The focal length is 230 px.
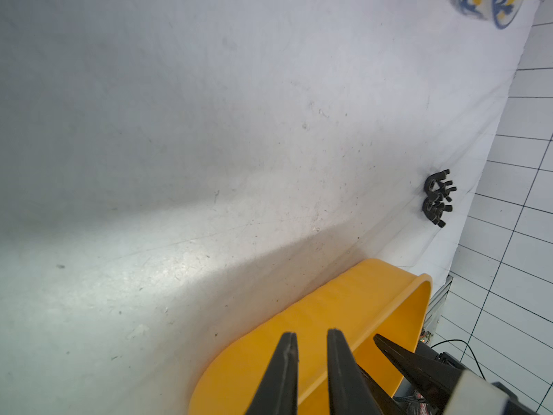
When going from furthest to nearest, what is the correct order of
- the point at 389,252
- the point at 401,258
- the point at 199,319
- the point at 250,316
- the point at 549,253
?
1. the point at 549,253
2. the point at 401,258
3. the point at 389,252
4. the point at 250,316
5. the point at 199,319

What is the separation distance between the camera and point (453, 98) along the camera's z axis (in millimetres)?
280

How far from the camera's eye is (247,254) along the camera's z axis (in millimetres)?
158

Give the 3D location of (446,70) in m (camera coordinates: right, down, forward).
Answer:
(0.195, -0.147, 0.246)

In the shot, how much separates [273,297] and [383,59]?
0.199m

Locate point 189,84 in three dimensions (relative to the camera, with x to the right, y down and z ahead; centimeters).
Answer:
(-3.8, -5.1, 10.8)

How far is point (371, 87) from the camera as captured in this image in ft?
0.588

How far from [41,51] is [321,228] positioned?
0.173 metres

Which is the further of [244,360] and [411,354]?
[411,354]

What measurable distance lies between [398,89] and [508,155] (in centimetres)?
49.4

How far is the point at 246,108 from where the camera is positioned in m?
0.126

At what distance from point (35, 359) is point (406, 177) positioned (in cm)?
32.0

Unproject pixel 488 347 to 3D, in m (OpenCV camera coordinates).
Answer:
(0.561, 0.349, 0.555)

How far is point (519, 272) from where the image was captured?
1.579ft

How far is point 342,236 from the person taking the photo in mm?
223

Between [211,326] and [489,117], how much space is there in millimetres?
581

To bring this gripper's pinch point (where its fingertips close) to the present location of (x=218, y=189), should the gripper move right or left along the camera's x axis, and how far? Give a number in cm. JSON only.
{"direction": "left", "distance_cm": 4.2}

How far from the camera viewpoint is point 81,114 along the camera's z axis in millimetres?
92

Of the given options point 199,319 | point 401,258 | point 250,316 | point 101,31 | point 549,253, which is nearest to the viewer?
point 101,31

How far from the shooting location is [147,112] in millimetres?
102

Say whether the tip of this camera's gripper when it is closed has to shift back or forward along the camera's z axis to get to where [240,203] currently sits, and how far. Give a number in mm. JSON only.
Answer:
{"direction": "forward", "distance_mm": 47}

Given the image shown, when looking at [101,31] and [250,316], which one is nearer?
[101,31]

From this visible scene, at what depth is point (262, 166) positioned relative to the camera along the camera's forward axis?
0.143 meters

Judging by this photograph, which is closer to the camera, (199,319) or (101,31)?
(101,31)

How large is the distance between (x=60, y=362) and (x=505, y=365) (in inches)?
33.66

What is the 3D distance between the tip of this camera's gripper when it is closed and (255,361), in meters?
0.079

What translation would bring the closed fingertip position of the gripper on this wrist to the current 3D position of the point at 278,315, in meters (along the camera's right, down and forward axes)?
(-0.008, 0.030, 0.091)
